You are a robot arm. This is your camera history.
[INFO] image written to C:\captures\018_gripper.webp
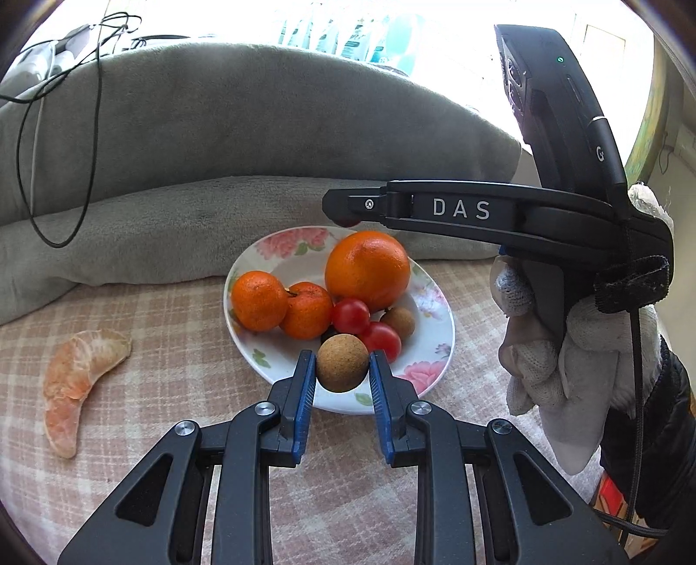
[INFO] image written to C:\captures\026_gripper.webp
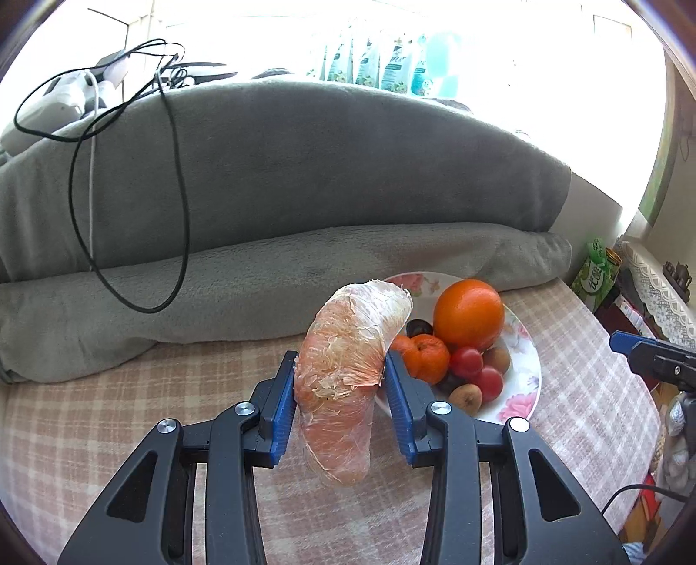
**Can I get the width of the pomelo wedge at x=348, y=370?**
Approx. 3.4cm

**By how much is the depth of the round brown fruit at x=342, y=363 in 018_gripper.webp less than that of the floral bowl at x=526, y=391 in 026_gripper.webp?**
6.0cm

